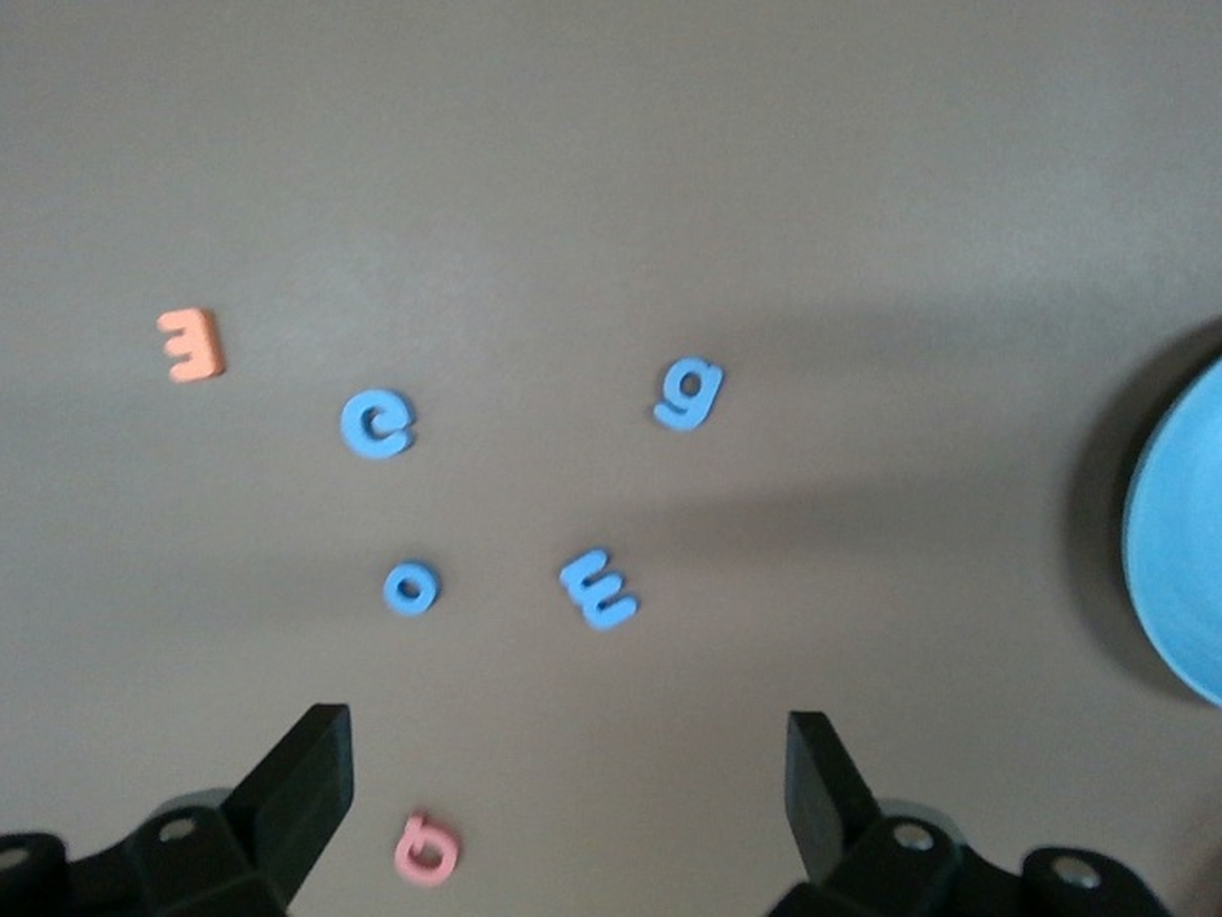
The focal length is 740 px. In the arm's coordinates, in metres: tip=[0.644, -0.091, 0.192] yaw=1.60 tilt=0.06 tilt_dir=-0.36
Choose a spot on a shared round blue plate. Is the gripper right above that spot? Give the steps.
Shared round blue plate: pixel (1173, 511)
Spot straight below the gripper: (605, 535)
Gap right in the picture: about 0.265 m
Gap up in the picture: about 0.011 m
Picture right, in the arm's axes = (cos(yaw), sin(yaw)) = (cos(1.60), sin(1.60)) = (-0.029, 1.000)
Picture up, in the arm's axes = (-sin(yaw), cos(yaw)) = (-1.000, -0.029)
Move = gap right * picture right + gap up * picture up = 0.265 * (-0.029, 1.000) + 0.011 * (-1.000, -0.029) = (-0.019, 0.265) m
New position = tip + move = (0.644, -0.091) + (-0.019, 0.265) = (0.625, 0.174) m
Length of the move = sqrt((-0.019)^2 + 0.265^2) = 0.266 m
Lined up (within 0.02 m)? 0.266 >= 0.02, so no
